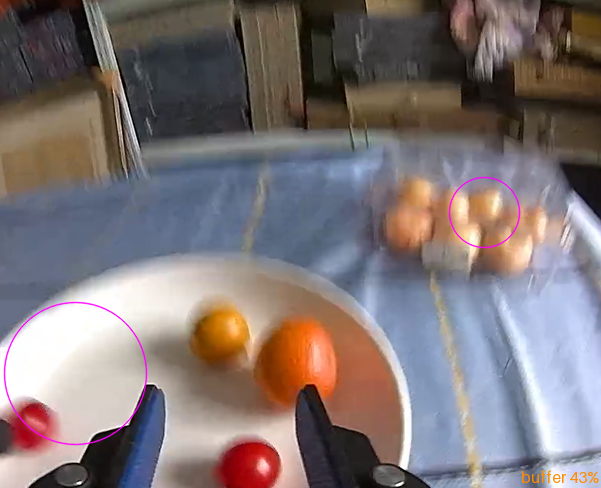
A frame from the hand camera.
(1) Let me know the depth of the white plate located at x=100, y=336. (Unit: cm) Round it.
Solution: 26 cm
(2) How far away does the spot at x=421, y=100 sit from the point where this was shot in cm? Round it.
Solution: 115 cm
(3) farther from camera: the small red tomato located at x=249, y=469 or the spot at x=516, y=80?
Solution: the spot at x=516, y=80
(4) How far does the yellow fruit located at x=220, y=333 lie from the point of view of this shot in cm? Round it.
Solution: 23 cm
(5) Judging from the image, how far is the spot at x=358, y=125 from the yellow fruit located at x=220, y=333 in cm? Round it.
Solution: 107 cm
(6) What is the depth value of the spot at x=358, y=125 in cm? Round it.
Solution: 120 cm
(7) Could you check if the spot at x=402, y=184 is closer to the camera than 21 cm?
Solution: nope
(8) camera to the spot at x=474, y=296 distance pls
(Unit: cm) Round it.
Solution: 30 cm
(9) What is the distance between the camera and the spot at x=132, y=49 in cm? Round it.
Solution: 113 cm
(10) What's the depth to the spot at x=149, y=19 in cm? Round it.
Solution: 109 cm
